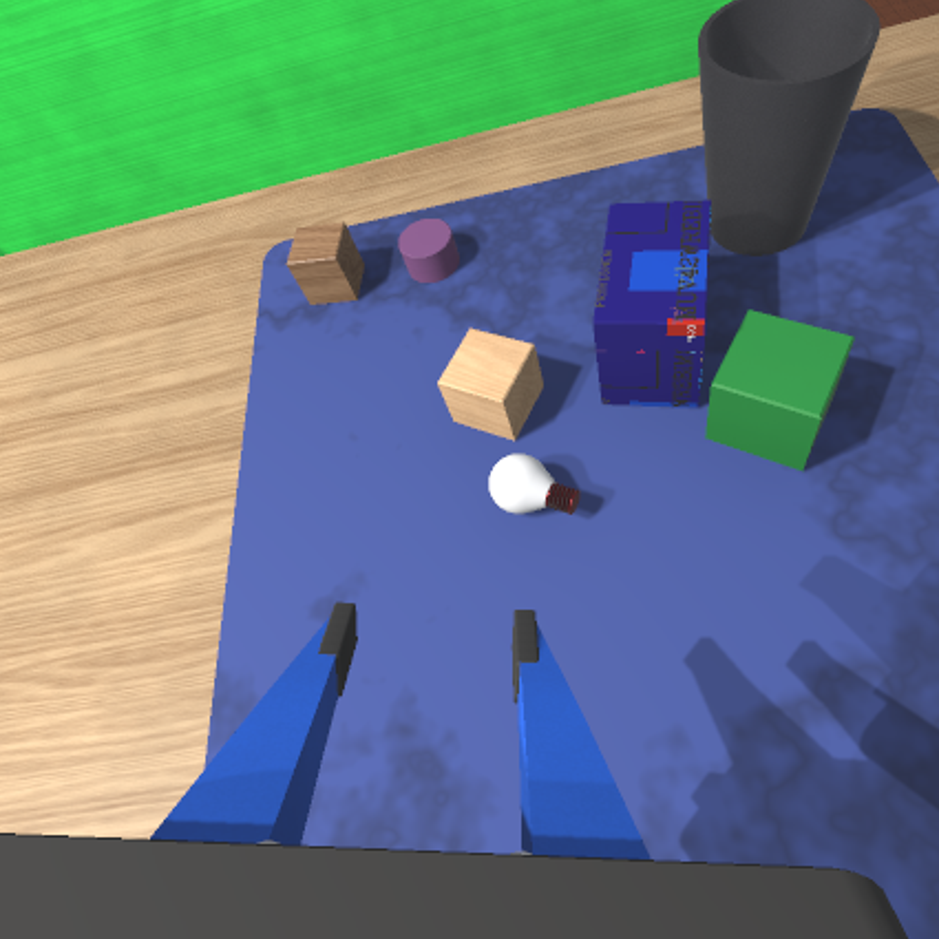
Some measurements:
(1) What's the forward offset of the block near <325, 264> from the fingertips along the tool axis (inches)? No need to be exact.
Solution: Projected onto the approach axis, the distance from the fingertips to the block near <325, 264> comes to 11 inches.
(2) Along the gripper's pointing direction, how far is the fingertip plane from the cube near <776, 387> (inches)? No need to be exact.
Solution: The cube near <776, 387> lies ahead of the gripper tips, along the gripper axis, by 6 inches.
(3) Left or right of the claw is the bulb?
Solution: Relative to the gripper, the bulb is on the right.
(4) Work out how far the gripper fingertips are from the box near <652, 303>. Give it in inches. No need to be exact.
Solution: The distance from the fingertips to the box near <652, 303> is 7 inches.
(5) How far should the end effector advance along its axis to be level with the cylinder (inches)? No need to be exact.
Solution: Counting only the direction the gripper points, the cylinder is ahead of the jaw tips by 11 inches.
